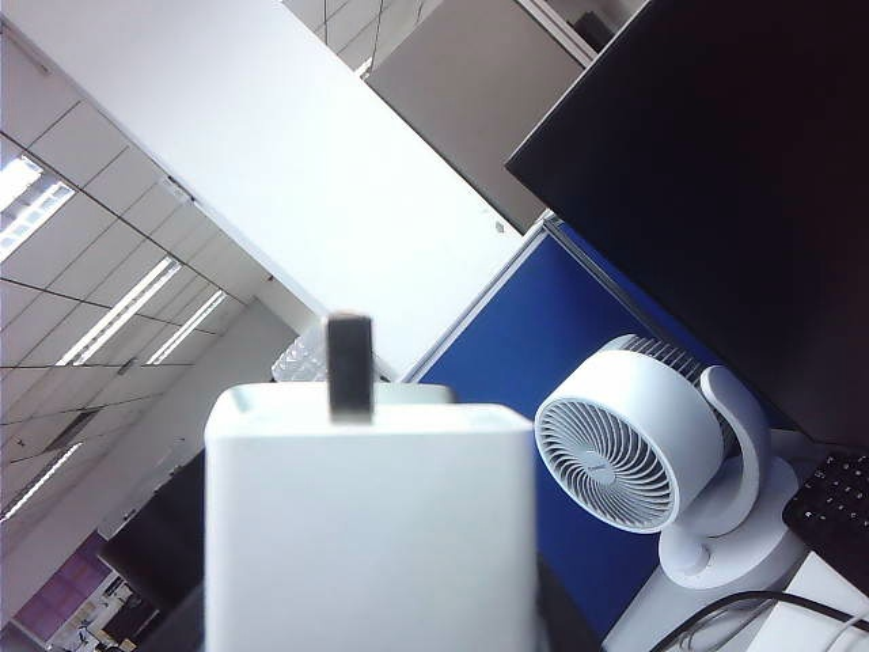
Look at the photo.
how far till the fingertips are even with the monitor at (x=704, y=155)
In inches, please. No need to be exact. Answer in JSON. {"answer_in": 11}
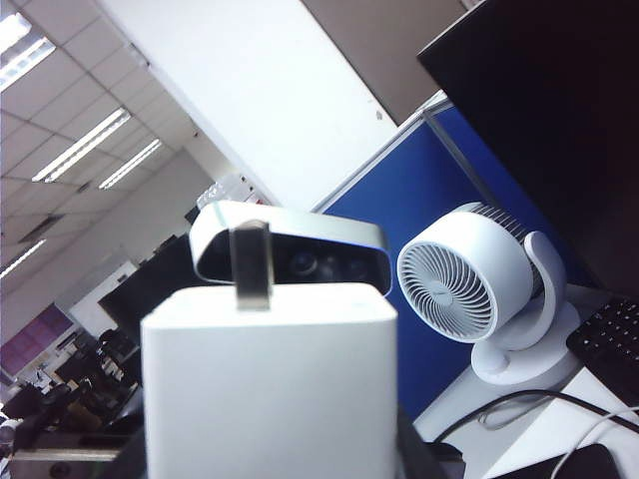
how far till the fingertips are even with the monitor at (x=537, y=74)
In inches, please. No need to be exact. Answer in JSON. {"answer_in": 13}
